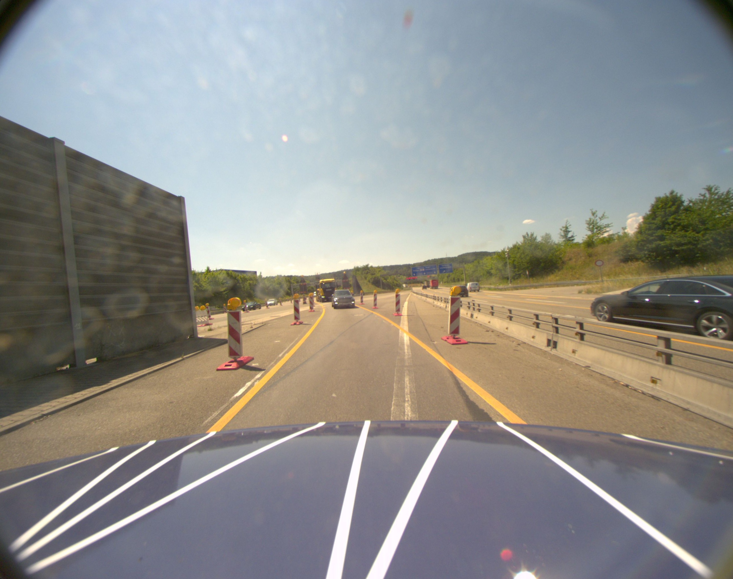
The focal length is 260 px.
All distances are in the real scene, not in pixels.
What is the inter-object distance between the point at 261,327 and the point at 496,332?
10691 millimetres

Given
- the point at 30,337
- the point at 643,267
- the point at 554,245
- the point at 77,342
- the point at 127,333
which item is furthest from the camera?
the point at 554,245

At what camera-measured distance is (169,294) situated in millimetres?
9560

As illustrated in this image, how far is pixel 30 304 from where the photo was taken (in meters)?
5.81

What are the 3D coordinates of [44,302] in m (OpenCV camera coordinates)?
(-7.60, 0.25, 6.04)

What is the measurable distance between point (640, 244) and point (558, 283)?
34.1ft

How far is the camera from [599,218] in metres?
51.5

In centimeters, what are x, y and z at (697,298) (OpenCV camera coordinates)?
(773, 15, 603)

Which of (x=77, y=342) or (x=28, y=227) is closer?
(x=28, y=227)

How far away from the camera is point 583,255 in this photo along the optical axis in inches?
1795

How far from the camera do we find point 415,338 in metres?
8.25

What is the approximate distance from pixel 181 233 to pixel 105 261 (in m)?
3.26

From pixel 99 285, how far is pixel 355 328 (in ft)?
27.2

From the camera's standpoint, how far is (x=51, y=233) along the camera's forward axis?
6.28 metres

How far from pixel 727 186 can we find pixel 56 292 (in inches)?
2165

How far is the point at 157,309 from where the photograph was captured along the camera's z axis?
9.01m

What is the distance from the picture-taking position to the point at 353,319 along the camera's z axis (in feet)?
48.7

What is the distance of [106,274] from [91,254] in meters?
0.64

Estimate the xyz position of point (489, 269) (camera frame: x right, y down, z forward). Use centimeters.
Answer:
(3602, -677, 7609)

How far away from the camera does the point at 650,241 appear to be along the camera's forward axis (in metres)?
33.9

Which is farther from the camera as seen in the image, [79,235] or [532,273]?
[532,273]

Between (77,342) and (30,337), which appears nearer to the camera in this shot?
(30,337)

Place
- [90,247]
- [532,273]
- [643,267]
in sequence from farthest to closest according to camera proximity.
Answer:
[532,273] → [643,267] → [90,247]
